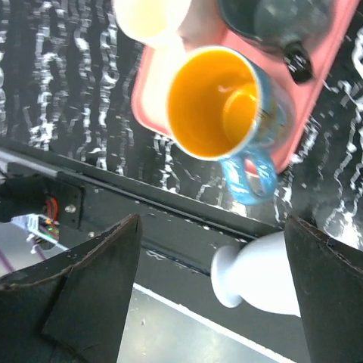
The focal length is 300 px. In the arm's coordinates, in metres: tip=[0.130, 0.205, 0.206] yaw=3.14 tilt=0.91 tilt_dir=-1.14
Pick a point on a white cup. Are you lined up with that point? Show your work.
White cup: pixel (262, 280)
Spot straight below the gripper: (300, 191)
Error right in the image: about -0.018 m
Error up in the image: about -0.076 m
Image right, in the arm's axes = (cos(yaw), sin(yaw)) = (cos(3.14), sin(3.14)) = (-1.000, 0.002)
Image up, in the arm's axes = (-sin(yaw), cos(yaw)) = (-0.002, -1.000)
Move = error right * image right + error up * image up = -0.018 * (-1.000, 0.002) + (-0.076) * (-0.002, -1.000) = (0.018, 0.076) m
New position = tip + move = (0.130, 0.205) + (0.018, 0.076) = (0.148, 0.281) m
Distance to move = sqrt(0.018^2 + 0.076^2) = 0.078 m
Lined up (within 0.02 m)? 0.078 >= 0.02, so no
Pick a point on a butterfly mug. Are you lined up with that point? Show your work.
Butterfly mug: pixel (213, 102)
Spot straight below the gripper: (300, 191)
Error right in the image: about -0.073 m
Error up in the image: about 0.092 m
Image right, in the arm's axes = (cos(yaw), sin(yaw)) = (cos(3.14), sin(3.14)) = (-1.000, 0.002)
Image up, in the arm's axes = (-sin(yaw), cos(yaw)) = (-0.002, -1.000)
Move = error right * image right + error up * image up = -0.073 * (-1.000, 0.002) + 0.092 * (-0.002, -1.000) = (0.073, -0.092) m
New position = tip + move = (0.130, 0.205) + (0.073, -0.092) = (0.203, 0.113) m
Distance to move = sqrt(0.073^2 + (-0.092)^2) = 0.117 m
Lined up (within 0.02 m)? 0.117 >= 0.02, so no
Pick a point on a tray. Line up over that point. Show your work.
Tray: pixel (299, 111)
Spot straight below the gripper: (300, 191)
Error right in the image: about 0.000 m
Error up in the image: about 0.083 m
Image right, in the arm's axes = (cos(yaw), sin(yaw)) = (cos(3.14), sin(3.14)) = (-1.000, 0.002)
Image up, in the arm's axes = (-sin(yaw), cos(yaw)) = (-0.002, -1.000)
Move = error right * image right + error up * image up = 0.000 * (-1.000, 0.002) + 0.083 * (-0.002, -1.000) = (0.000, -0.083) m
New position = tip + move = (0.130, 0.205) + (0.000, -0.083) = (0.130, 0.122) m
Distance to move = sqrt(0.000^2 + (-0.083)^2) = 0.083 m
Already lined up (within 0.02 m)? 0.083 >= 0.02, so no
